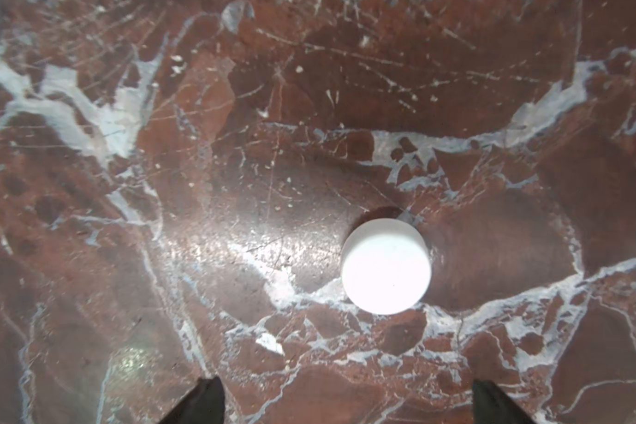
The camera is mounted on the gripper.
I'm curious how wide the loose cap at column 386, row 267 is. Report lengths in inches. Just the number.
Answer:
1.5
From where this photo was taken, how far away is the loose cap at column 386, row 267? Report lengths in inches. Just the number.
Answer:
5.3
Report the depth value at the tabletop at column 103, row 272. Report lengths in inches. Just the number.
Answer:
5.9
